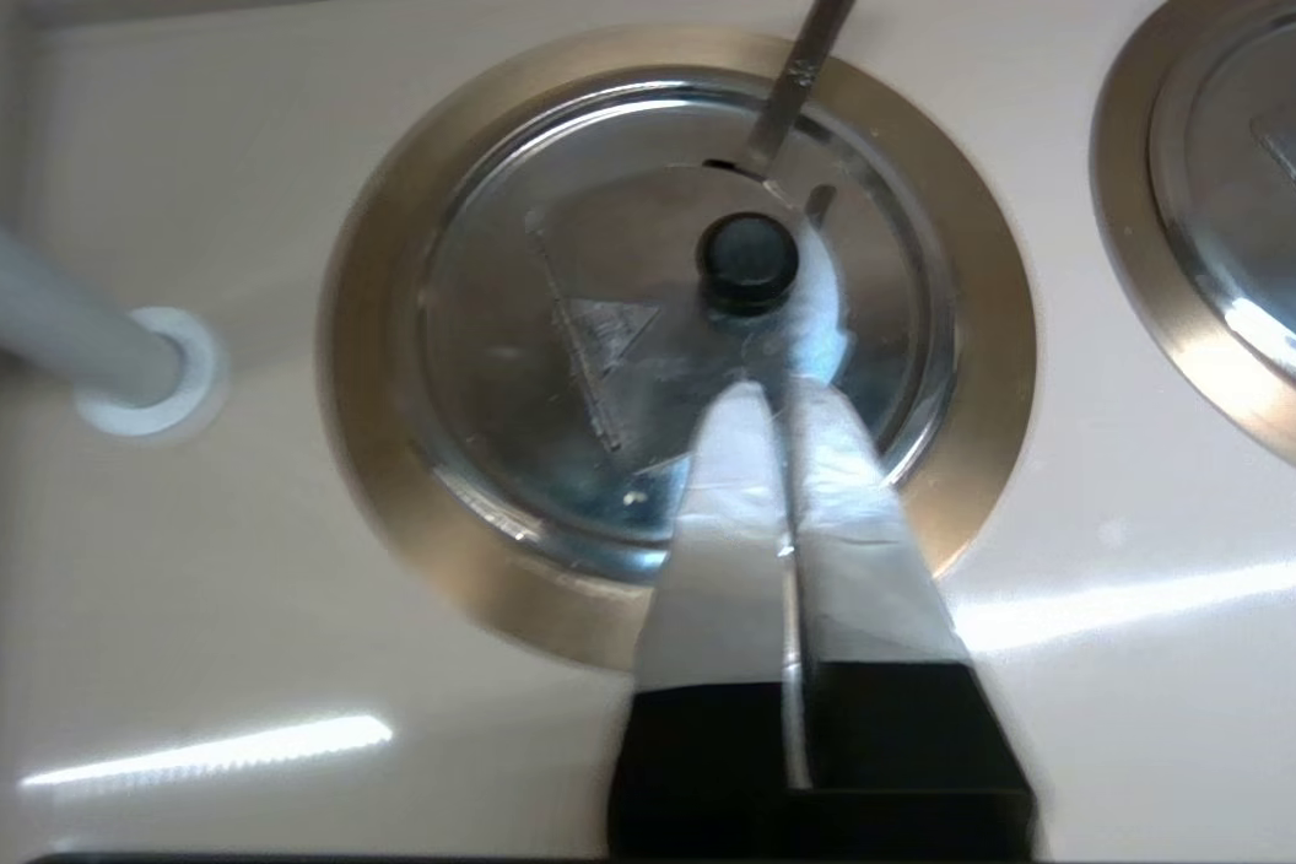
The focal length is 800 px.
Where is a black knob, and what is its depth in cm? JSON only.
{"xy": [750, 259], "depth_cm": 33.4}
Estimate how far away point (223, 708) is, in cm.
29.6
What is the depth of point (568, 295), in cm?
34.7
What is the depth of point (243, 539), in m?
0.315
